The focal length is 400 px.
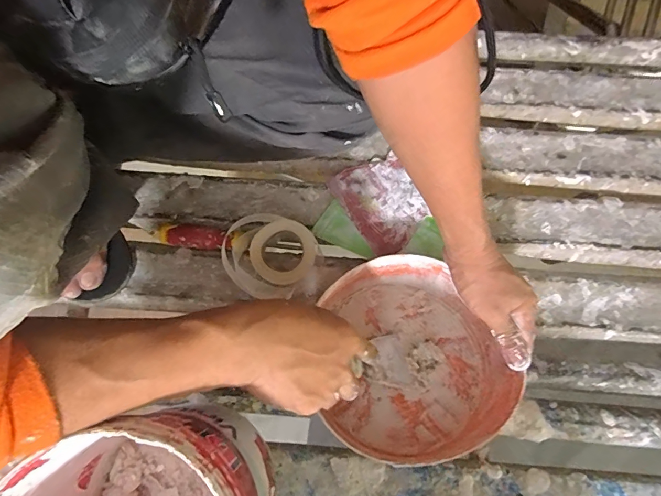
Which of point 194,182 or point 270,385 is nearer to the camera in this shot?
point 270,385

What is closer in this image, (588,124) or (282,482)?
(282,482)

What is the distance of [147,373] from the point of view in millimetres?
255

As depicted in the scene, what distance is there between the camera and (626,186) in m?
0.540

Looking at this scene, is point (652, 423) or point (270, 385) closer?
point (270, 385)

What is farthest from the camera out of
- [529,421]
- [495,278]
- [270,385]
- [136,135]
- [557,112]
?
[557,112]

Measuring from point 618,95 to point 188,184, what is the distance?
59.2 centimetres

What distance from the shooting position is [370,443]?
0.413 metres

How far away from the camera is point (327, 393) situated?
0.314m

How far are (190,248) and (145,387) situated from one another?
0.866ft

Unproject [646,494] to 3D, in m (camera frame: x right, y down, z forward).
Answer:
(0.324, 0.254, 0.427)

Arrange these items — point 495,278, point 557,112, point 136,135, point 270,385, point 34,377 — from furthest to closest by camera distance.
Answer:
point 557,112, point 136,135, point 495,278, point 270,385, point 34,377

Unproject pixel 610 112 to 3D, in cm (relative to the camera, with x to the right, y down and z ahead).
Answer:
(38.2, -18.5, 56.5)

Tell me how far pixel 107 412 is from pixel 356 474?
271 mm

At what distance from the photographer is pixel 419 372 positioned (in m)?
0.430

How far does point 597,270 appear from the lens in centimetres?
51.9

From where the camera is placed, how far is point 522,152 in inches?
21.51

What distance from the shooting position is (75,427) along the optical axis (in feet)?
0.796

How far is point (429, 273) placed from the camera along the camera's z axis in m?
0.471

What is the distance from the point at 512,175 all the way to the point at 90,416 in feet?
1.738

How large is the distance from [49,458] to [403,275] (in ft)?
1.209

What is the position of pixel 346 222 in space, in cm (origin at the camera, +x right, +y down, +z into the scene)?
(2.0, -3.2, 50.6)

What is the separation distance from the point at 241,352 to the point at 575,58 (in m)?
0.627
